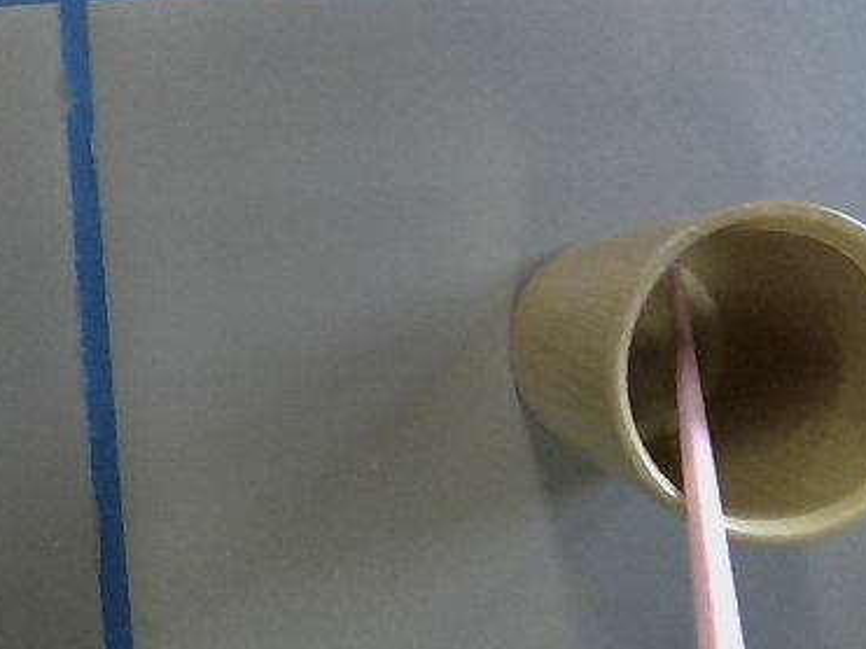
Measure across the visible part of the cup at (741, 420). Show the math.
Real size ≈ 7.8 cm
Opposite edges: (694, 220), (771, 542)
Apparent size = √((771 − 694)² + (542 − 220)²) = 331 px
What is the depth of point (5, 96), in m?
0.380
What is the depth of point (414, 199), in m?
0.383
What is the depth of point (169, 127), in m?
0.381
